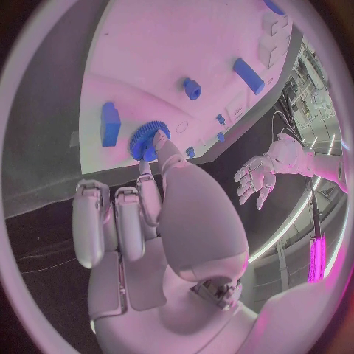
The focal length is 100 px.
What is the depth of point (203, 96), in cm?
10.5
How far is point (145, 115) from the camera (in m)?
0.10
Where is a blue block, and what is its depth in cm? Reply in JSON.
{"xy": [110, 123], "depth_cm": 5.7}
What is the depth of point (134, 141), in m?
0.11
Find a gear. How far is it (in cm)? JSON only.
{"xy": [148, 141], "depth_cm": 11.8}
